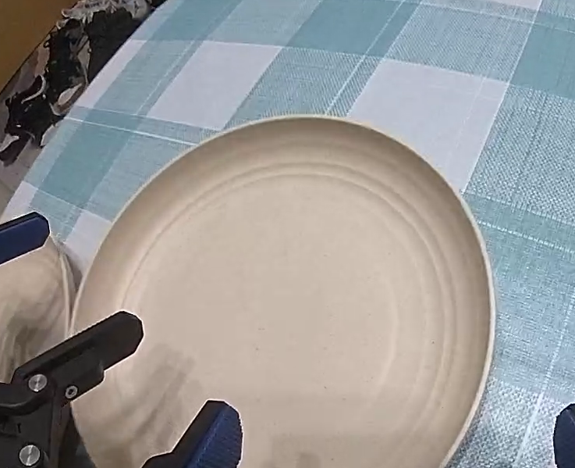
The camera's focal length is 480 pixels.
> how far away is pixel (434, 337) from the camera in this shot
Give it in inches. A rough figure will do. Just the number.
7
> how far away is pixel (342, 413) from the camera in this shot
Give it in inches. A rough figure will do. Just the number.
7
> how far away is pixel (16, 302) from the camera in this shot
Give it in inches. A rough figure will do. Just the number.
11
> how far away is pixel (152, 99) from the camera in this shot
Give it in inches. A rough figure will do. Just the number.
13
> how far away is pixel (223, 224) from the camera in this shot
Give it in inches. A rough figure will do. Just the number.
9
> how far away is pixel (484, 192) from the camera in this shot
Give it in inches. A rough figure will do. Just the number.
8
